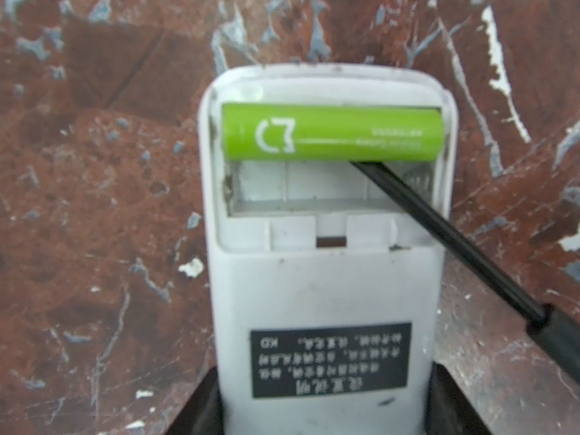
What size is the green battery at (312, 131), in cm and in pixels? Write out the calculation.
Actual span ≈ 4.4 cm
Opposite edges: (221, 131), (444, 132)
Span in pixels = √((444 - 221)² + (132 - 131)²) = 223 px
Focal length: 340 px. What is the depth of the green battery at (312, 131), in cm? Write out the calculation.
Distance from the camera = focal length × actual span / span in pixels = 340 × 4.4 / 223 = 6.7 cm
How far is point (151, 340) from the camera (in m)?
0.097
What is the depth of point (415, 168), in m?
0.076
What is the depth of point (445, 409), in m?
0.077
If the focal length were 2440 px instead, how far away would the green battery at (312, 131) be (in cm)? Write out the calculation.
Distance from the camera = focal length × actual span / span in pixels = 2440 × 4.4 / 223 = 48.1 cm
